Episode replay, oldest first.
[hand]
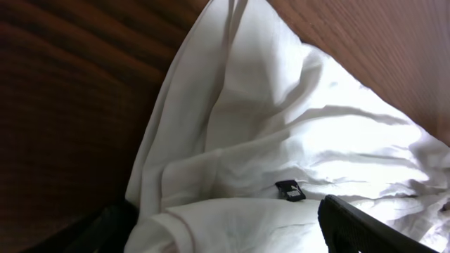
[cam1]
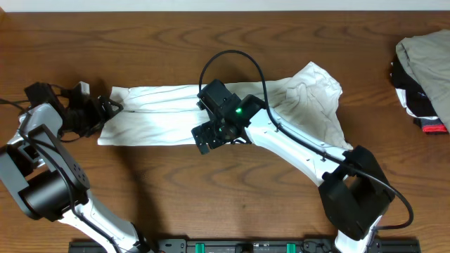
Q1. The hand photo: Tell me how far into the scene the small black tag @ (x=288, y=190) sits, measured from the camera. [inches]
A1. ~5.2 in

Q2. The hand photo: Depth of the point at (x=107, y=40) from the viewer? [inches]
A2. ~3.4 in

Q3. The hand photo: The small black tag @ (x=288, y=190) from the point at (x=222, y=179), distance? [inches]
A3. ~1.8 in

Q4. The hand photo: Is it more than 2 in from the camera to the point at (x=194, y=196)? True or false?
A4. true

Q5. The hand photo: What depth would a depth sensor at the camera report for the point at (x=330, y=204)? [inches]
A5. ~3.5 in

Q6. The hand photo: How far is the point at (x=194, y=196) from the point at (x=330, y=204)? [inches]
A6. ~2.3 in

